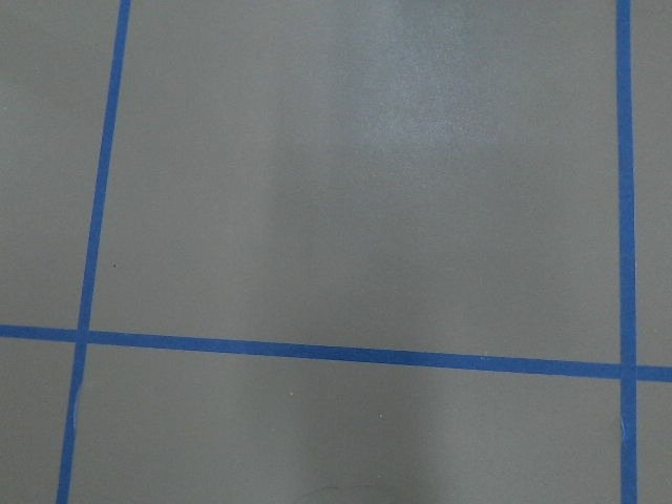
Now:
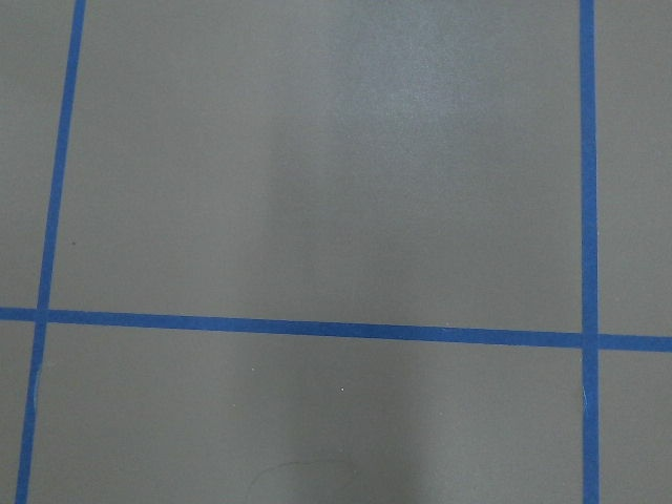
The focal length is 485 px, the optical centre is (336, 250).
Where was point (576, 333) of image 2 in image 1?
[615, 364]
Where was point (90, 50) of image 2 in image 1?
[132, 76]
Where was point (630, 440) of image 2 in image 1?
[668, 472]
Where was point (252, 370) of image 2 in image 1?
[290, 394]
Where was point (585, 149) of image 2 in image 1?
[623, 181]
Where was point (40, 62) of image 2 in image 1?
[83, 87]
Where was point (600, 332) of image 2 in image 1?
[638, 363]
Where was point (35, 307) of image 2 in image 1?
[76, 327]
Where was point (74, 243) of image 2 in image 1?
[114, 265]
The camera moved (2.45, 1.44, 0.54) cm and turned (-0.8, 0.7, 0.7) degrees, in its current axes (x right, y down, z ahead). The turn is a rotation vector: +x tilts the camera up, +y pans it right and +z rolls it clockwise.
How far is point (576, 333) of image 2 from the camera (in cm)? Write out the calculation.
Match in image 1: (615, 364)
Lens distortion: small
With the camera's turn undone = (615, 364) rotated by (0.8, -0.7, -0.7) degrees = (608, 353)
Parallax in x = 608 - 576 = 32 px
Pixels from centre = 608 - 336 = 272 px
Depth = (focal length * move right - pixels from centre * move ahead) / parallax = (485 * 2.45 - 272 * 0.54) / 32 = (1188.25 - 146.88) / 32 = 1041.37 / 32 = 32.5 cm
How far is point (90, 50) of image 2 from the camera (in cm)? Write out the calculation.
Match in image 1: (132, 76)
Lens distortion: small
With the camera's turn undone = (132, 76) rotated by (0.8, -0.7, -0.7) degrees = (122, 70)
Parallax in x = 122 - 90 = 32 px
Pixels from centre = 122 - 336 = -214 px
Depth = (focal length * move right - pixels from centre * move ahead) / parallax = (485 * 2.45 - (-214) * 0.54) / 32 = (1188.25 - (-115.56)) / 32 = 1303.81 / 32 = 40.7 cm
